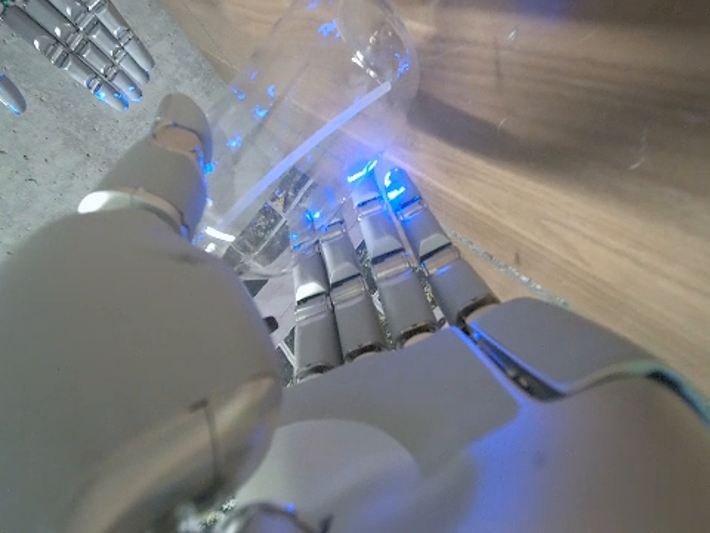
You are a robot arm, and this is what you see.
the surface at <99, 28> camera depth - 293 mm
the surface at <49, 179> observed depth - 668 mm
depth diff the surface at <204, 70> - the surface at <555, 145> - 582 mm
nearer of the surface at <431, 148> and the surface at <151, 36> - the surface at <431, 148>
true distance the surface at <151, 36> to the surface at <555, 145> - 790 mm
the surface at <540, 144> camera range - 150 mm
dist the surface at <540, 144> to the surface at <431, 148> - 93 mm
